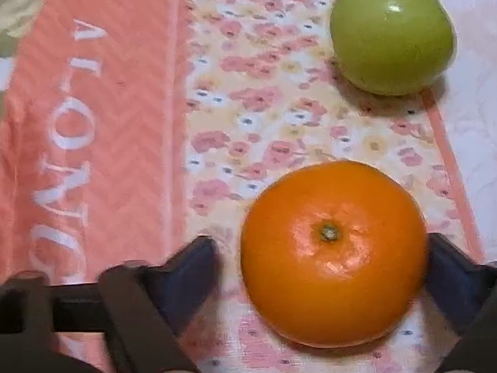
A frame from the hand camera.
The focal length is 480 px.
Input: Would you say the orange located at (333, 240) is wider than 100 millimeters? Reply YES or NO.
Output: NO.
Input: For horizontal centring in the photo, must the orange located at (333, 240) travel left or right?
Output: Left.
